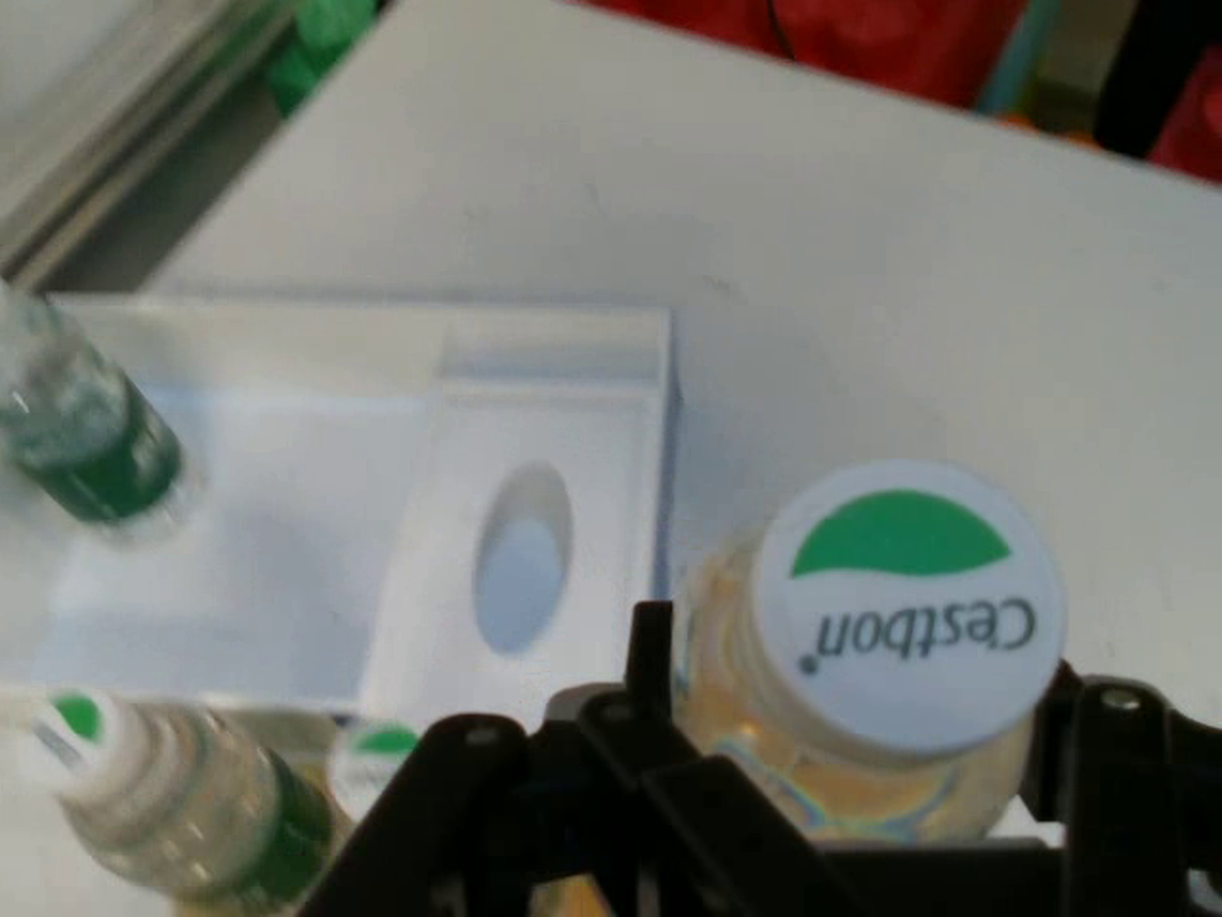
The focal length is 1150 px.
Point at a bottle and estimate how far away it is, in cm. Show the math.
Location: (867, 648)
Opposite edges: (676, 650), (1060, 650)
Span in pixels = 1060 - 676 = 384 px
Actual span ≈ 4.9 cm
Depth = focal length * actual span / span in pixels = 1150 * 4.9 / 384 = 14.7 cm
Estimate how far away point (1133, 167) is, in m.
0.637
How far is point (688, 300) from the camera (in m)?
0.616
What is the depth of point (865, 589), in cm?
13.9
